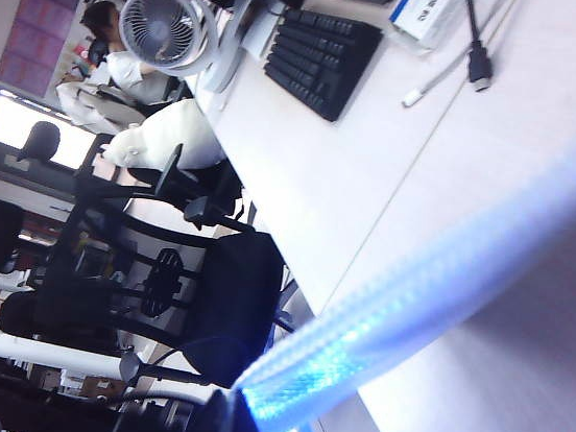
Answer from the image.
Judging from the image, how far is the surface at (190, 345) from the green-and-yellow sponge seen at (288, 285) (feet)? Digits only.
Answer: no green-and-yellow sponge visible
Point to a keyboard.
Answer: (319, 51)
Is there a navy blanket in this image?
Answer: no
